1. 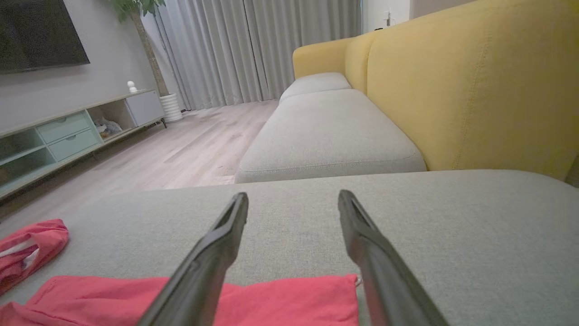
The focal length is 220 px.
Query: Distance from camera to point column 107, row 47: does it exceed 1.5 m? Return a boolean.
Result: True
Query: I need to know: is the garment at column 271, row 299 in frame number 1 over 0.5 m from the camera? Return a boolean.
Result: False
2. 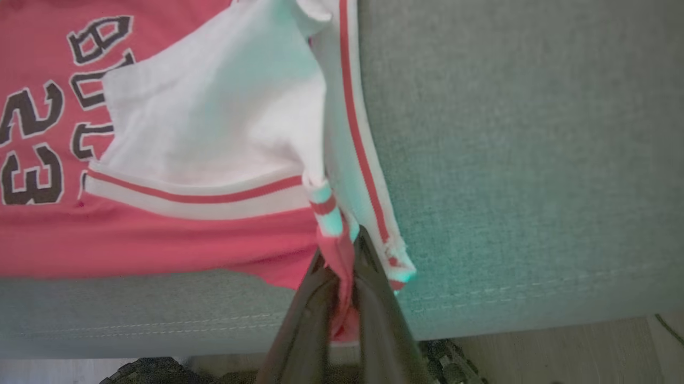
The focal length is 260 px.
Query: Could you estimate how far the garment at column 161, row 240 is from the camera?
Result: Looks like 0.15 m.
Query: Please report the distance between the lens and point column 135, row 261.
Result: Depth: 0.15 m.
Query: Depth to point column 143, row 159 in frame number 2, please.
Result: Its depth is about 0.14 m.
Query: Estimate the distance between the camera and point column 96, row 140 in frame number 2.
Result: Its depth is about 0.15 m.
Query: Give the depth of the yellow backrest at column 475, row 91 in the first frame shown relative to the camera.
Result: Approximately 0.46 m.
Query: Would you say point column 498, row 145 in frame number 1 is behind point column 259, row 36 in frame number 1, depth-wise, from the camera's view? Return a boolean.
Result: False
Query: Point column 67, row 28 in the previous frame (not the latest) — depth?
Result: Depth: 1.99 m.
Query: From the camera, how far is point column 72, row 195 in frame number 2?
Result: Roughly 0.16 m from the viewpoint.
